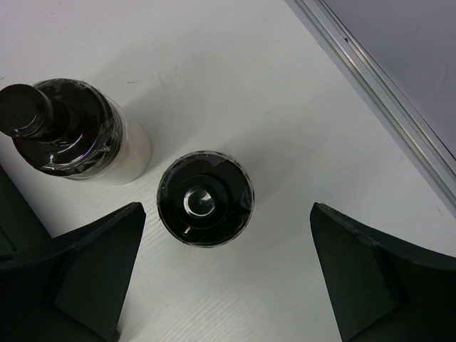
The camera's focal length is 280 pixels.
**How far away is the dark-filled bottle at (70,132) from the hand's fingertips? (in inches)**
3.6 inches

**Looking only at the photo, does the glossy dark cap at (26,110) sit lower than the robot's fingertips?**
no

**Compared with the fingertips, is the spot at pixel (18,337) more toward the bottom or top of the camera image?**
bottom

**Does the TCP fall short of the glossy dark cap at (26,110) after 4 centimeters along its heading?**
no

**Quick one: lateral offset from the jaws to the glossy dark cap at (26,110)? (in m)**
left by 0.090 meters

